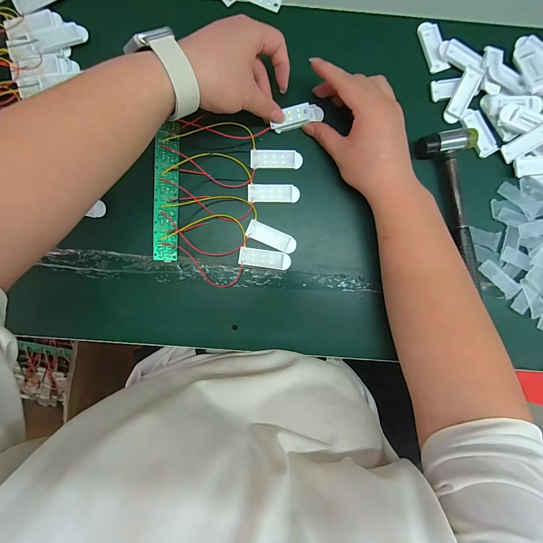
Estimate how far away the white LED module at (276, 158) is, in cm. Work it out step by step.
Endpoints: (250, 159), (302, 159)
True size ≈ 6.0 cm
Size in the image = 302 - 250 = 52 px
Focal length ≈ 300 px
Distance from the camera = focal length · true size / size in the image = 300 · 6.0 / 52 = 34.6 cm
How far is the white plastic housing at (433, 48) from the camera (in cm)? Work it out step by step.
Endpoints: (425, 21), (441, 71)
True size ≈ 6.0 cm
Size in the image = √((441 - 425)² + (71 - 21)²) = 52 px
Distance from the camera = focal length · true size / size in the image = 300 · 6.0 / 52 = 34.6 cm
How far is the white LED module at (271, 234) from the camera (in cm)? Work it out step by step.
Endpoints: (247, 227), (295, 248)
True size ≈ 6.0 cm
Size in the image = √((295 - 247)² + (248 - 227)²) = 52 px
Distance from the camera = focal length · true size / size in the image = 300 · 6.0 / 52 = 34.6 cm
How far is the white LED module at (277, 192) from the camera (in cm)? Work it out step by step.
Endpoints: (247, 193), (300, 193)
True size ≈ 6.0 cm
Size in the image = 300 - 247 = 53 px
Distance from the camera = focal length · true size / size in the image = 300 · 6.0 / 53 = 34.0 cm
